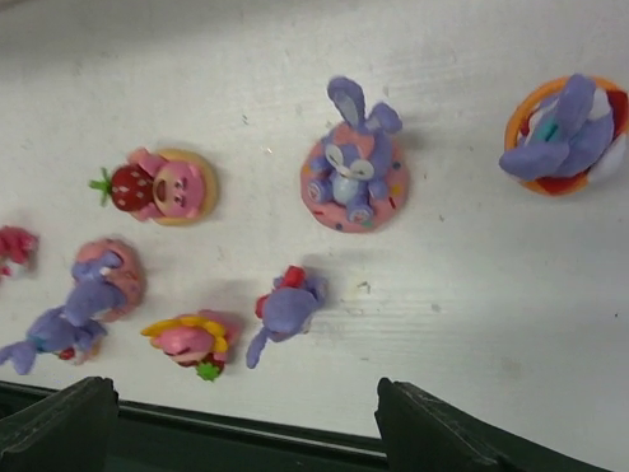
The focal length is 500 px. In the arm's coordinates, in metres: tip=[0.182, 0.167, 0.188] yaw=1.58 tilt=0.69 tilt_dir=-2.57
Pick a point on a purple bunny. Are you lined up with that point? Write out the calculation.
Purple bunny: at (288, 309)
Where the gripper would land if lowered vertically: (362, 242)
Offset right in the picture ≈ -0.023 m
Offset up in the picture ≈ -0.025 m
Picture right, in the arm's axes = (cos(yaw), sin(yaw)) = (cos(1.58), sin(1.58)) = (-0.009, 1.000)
Picture up, in the arm's axes = (-sin(yaw), cos(yaw)) = (-1.000, -0.009)
Move = offset right * picture right + offset up * picture up = -0.023 * (-0.009, 1.000) + (-0.025) * (-1.000, -0.009) = (0.025, -0.023) m
New position = tip + move = (0.182, 0.167) + (0.025, -0.023) = (0.207, 0.144) m
Length of the move = sqrt(0.025^2 + (-0.023)^2) = 0.034 m
Lined up (within 0.02 m)? 0.034 >= 0.02, so no
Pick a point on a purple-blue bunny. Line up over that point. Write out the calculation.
Purple-blue bunny: at (52, 335)
Where the gripper would land if lowered vertically: (362, 242)
Offset right in the picture ≈ -0.215 m
Offset up in the picture ≈ -0.079 m
Picture right, in the arm's axes = (cos(yaw), sin(yaw)) = (cos(1.58), sin(1.58)) = (-0.009, 1.000)
Picture up, in the arm's axes = (-sin(yaw), cos(yaw)) = (-1.000, -0.009)
Move = offset right * picture right + offset up * picture up = -0.215 * (-0.009, 1.000) + (-0.079) * (-1.000, -0.009) = (0.081, -0.214) m
New position = tip + move = (0.182, 0.167) + (0.081, -0.214) = (0.263, -0.047) m
Length of the move = sqrt(0.081^2 + (-0.214)^2) = 0.229 m
Lined up before the move (within 0.02 m)? 0.229 >= 0.02, so no
